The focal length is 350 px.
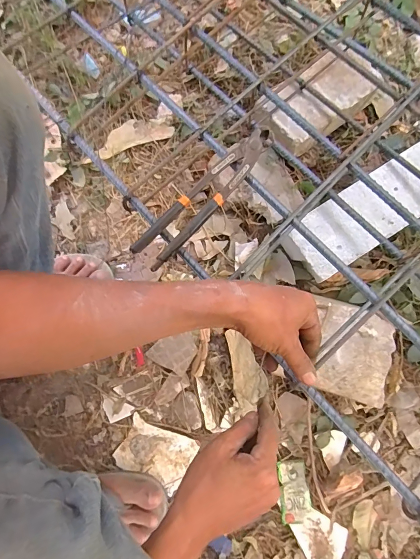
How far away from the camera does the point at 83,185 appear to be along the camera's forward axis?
616 millimetres

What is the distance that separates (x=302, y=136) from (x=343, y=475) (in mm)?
503

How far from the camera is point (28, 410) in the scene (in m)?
0.551

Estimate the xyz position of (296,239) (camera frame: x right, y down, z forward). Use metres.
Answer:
(0.130, -0.060, 0.530)

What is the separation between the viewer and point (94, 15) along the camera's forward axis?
2.245 feet

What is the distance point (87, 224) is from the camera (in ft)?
1.996

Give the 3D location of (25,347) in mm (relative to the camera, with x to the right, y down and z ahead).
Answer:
(-140, 51, 266)

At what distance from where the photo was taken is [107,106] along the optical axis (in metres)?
0.626

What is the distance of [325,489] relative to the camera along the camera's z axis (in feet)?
1.653

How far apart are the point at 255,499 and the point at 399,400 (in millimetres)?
320

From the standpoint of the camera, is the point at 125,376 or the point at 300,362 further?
the point at 125,376

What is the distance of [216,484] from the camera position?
0.332 metres

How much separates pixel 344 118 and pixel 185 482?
0.577 metres

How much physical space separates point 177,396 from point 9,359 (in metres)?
0.333

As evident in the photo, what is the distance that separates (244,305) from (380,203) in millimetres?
341

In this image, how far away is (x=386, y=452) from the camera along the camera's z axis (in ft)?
1.757

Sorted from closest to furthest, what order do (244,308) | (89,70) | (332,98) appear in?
(244,308)
(332,98)
(89,70)

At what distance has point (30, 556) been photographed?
0.158m

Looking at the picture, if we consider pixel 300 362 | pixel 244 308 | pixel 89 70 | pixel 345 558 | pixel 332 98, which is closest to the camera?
pixel 244 308

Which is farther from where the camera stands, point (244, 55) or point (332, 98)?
point (244, 55)

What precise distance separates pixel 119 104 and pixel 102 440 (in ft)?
1.866

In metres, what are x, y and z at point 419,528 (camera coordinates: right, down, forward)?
(0.304, 0.362, 0.511)

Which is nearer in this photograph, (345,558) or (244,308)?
(244,308)
